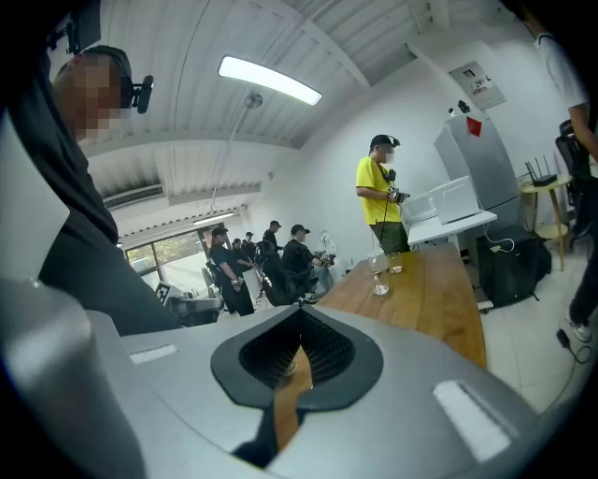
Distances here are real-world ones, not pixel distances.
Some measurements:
line length the spot at pixel (427, 267) to the spot at pixel (176, 195): 3.98 m
depth at the spot at pixel (357, 283): 0.67 m
distance camera to the spot at pixel (427, 267): 0.48 m
depth diff the spot at pixel (178, 252) - the spot at pixel (429, 285): 3.24 m
straight-line distance the spot at pixel (254, 169) to the spot at pixel (178, 252): 3.46 m
3D dist the spot at pixel (313, 236) to the spot at pixel (357, 283): 2.23 m
